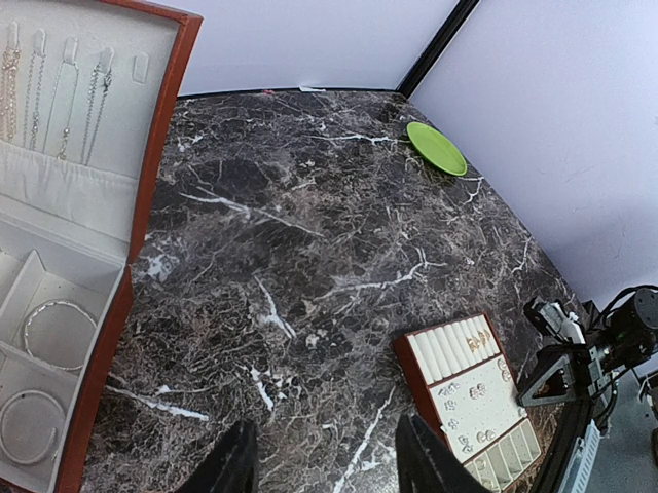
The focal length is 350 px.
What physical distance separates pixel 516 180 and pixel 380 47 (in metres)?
0.44

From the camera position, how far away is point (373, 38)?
0.63 m

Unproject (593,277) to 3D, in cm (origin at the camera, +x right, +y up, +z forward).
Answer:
(65.0, -7.2, 66.3)

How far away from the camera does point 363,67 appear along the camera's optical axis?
0.70 metres

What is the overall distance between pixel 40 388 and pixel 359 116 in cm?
62.9

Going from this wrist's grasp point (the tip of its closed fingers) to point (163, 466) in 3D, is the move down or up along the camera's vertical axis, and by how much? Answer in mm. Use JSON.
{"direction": "down", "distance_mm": 108}

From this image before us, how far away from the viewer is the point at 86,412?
0.18 meters

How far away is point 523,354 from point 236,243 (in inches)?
17.10

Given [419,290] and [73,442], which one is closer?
[73,442]

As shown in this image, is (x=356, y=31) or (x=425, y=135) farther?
(x=425, y=135)

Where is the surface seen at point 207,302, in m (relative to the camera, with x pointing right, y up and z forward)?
(-0.101, -0.049, 0.303)

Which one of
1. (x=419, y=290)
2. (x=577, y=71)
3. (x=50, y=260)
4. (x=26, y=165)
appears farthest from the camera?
(x=577, y=71)

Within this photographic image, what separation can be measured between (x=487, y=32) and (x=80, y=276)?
91.2 cm

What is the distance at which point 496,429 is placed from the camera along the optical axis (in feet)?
1.06

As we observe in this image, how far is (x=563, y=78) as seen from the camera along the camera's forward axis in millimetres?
588

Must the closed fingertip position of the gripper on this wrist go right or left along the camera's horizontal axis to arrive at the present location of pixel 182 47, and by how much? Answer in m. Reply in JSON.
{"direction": "left", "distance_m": 0.075}

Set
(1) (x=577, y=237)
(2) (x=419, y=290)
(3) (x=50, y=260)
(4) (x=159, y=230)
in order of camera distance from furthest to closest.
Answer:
(1) (x=577, y=237), (2) (x=419, y=290), (4) (x=159, y=230), (3) (x=50, y=260)

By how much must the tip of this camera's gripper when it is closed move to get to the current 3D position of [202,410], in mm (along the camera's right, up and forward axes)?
(-96, -74, 155)

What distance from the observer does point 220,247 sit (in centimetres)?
34.2

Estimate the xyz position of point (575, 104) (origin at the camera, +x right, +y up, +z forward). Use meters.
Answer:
(0.559, 0.314, 0.590)

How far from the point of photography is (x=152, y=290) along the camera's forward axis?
286 millimetres

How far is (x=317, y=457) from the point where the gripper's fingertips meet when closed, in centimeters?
20.9

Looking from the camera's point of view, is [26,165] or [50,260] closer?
[26,165]

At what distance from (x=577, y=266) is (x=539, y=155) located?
0.917ft

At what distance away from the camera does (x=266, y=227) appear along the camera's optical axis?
38.3cm

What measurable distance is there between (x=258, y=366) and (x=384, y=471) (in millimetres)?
153

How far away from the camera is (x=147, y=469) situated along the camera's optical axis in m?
0.20
